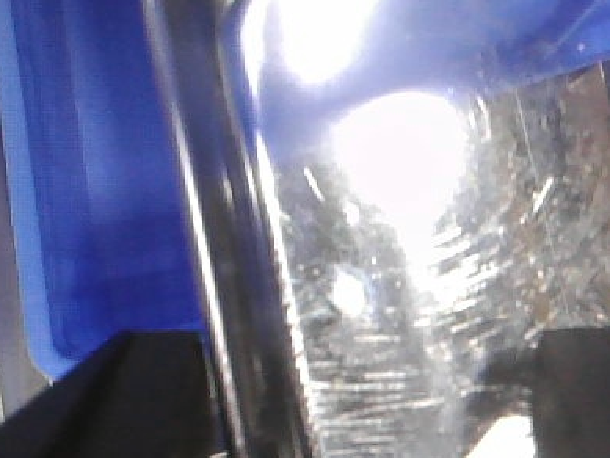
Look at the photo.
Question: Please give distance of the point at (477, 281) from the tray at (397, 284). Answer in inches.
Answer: 0.6 in

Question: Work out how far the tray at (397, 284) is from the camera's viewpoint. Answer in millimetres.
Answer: 123 mm

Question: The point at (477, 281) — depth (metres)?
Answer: 0.131 m

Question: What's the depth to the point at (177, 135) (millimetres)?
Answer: 100 mm

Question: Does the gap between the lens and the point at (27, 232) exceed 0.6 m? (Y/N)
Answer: N

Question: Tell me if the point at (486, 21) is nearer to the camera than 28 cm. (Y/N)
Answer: Y

